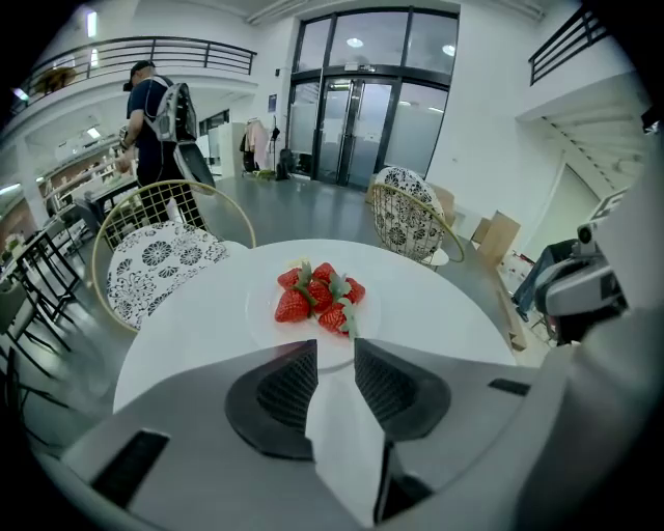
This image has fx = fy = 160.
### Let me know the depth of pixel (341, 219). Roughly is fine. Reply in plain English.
Close to 7 feet.

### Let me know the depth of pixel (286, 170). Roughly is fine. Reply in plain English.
Close to 11 feet.

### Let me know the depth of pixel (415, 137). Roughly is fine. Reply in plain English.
Close to 7 feet.

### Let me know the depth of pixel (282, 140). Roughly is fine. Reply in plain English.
Close to 10 feet.

